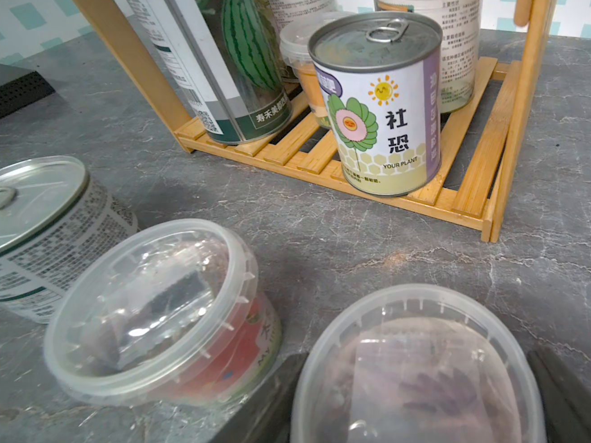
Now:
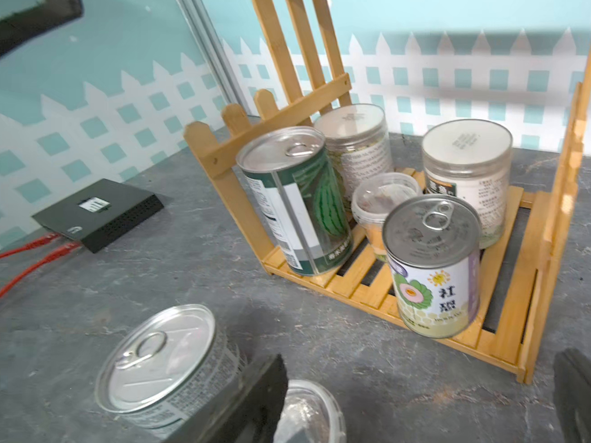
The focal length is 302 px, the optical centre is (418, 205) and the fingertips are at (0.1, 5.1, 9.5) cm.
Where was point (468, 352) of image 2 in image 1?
[426, 212]
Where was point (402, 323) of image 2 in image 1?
[347, 185]
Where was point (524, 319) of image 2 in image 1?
[492, 175]
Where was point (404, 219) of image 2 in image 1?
[341, 36]
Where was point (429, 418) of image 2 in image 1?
[377, 280]
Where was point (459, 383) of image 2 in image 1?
[414, 246]
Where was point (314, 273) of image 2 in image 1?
[240, 140]
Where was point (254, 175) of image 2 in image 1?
out of view
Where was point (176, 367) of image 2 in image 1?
[26, 223]
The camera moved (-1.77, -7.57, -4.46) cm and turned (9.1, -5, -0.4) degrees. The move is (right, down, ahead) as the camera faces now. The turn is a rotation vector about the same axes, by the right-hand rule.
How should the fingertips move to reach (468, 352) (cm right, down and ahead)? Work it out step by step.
Match in image 1: (426, 212)
Lens distortion: small, but non-square pixels can throw off triangulation
Depth by eye ≈ 24.8 cm
Right of the camera ≈ 4.1 cm
Down from the camera ≈ 11.3 cm
From the fingertips = (right, down, depth) - fingertips = (4.1, 11.3, 24.8) - (0.1, 5.1, 9.5) = (4.0, 6.2, 15.3) cm
Is that point where the fingertips would close? no
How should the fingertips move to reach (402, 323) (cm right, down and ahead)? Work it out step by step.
Match in image 1: (347, 185)
Lens distortion: small, but non-square pixels can throw off triangulation
Depth by eye ≈ 27.2 cm
Right of the camera ≈ -1.4 cm
Down from the camera ≈ 9.9 cm
From the fingertips = (right, down, depth) - fingertips = (-1.4, 9.9, 27.2) - (0.1, 5.1, 9.5) = (-1.5, 4.8, 17.7) cm
Is that point where the fingertips would close? no
